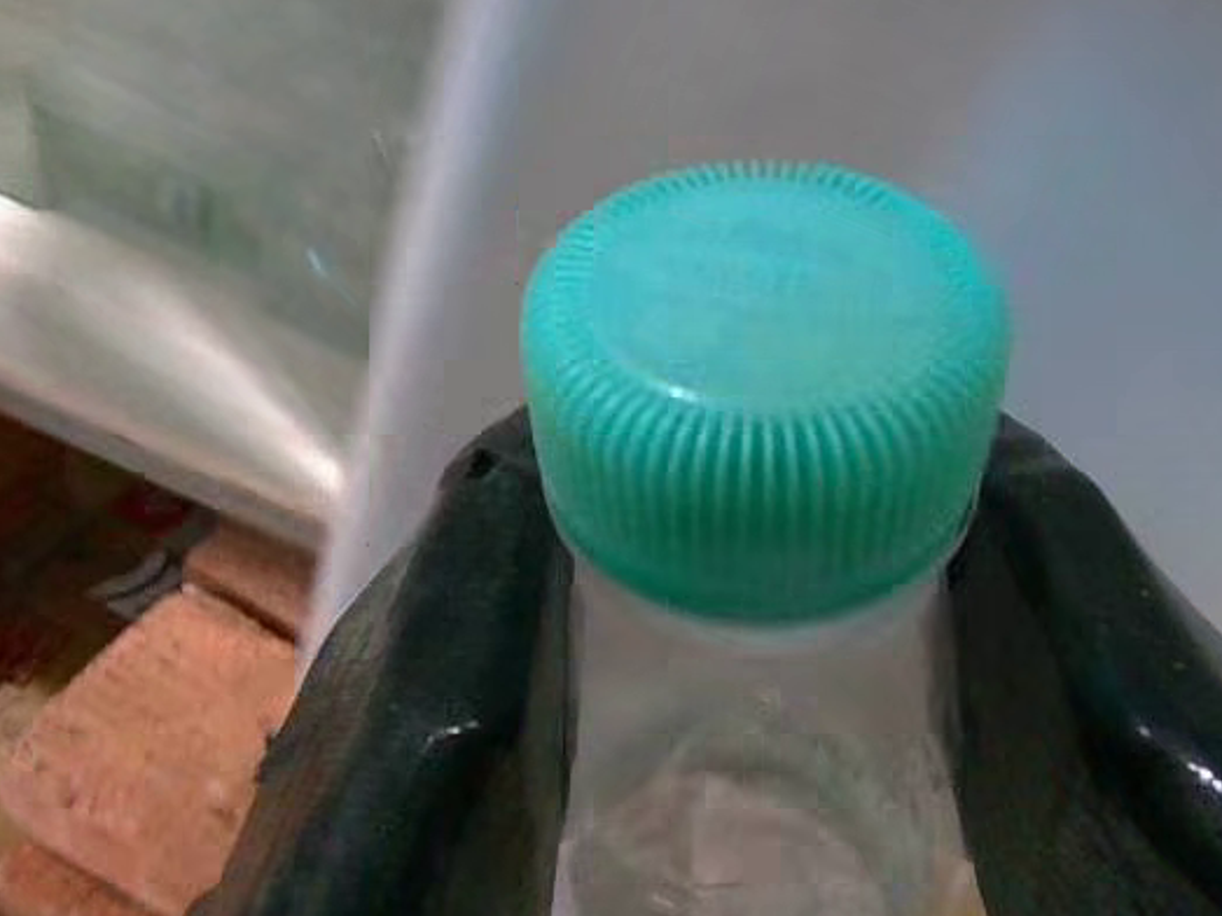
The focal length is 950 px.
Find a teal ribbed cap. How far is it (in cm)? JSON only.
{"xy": [762, 382], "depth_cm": 6.1}
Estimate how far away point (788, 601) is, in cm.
6.5
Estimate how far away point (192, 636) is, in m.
0.346
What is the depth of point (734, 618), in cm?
6.7
